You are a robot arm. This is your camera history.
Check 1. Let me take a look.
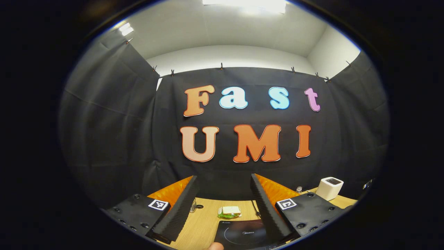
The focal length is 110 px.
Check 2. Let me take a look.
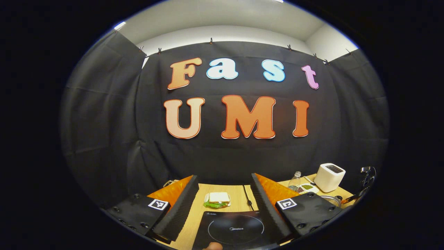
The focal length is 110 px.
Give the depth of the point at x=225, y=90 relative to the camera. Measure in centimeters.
The point at x=225, y=90 sits 75.7 centimetres from the camera.

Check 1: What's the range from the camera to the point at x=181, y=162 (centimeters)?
The point at x=181, y=162 is at a depth of 87.6 centimetres.

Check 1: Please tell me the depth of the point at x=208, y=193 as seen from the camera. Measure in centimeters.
The camera is separated from the point at x=208, y=193 by 77.7 centimetres.

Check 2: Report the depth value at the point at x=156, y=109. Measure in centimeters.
The z-distance from the camera to the point at x=156, y=109 is 82.3 centimetres.

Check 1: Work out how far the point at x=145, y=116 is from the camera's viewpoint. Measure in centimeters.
From the look of it, the point at x=145, y=116 is 83.9 centimetres from the camera.

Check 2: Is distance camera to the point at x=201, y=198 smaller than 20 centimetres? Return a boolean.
false

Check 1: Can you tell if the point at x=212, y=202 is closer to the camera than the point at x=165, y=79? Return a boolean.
true

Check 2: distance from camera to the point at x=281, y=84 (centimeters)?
The camera is separated from the point at x=281, y=84 by 70.8 centimetres.

